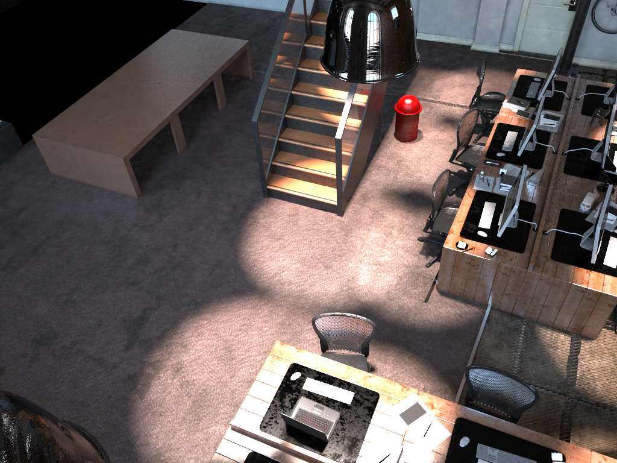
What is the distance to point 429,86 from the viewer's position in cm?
946

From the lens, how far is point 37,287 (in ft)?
21.9

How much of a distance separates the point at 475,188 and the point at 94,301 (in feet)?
15.7

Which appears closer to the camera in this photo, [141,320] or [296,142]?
[141,320]

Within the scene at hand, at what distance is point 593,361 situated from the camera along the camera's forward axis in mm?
5518

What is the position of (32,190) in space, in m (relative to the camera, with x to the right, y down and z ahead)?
(-4.16, -0.62, 8.05)

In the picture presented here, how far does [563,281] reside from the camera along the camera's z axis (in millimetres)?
5345

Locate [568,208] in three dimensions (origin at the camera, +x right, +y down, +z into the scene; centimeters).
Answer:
(295, -26, 605)

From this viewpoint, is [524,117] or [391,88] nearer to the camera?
[524,117]

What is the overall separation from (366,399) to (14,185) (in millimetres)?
6497

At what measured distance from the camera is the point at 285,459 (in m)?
4.26

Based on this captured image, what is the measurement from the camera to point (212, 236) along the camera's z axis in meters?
7.14

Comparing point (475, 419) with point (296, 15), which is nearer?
point (475, 419)

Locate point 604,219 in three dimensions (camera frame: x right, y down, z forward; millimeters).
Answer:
(2988, -119, 5390)

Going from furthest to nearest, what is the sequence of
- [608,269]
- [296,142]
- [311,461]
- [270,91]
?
[296,142]
[270,91]
[608,269]
[311,461]

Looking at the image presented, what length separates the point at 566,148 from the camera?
269 inches

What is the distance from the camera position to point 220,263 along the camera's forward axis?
22.2 feet

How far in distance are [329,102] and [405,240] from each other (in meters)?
2.18

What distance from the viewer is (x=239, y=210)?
747 cm

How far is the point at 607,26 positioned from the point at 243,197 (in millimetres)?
6908

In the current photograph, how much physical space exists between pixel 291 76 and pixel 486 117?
307 centimetres

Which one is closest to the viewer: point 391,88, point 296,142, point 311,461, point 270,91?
point 311,461

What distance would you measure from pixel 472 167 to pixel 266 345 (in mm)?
3563
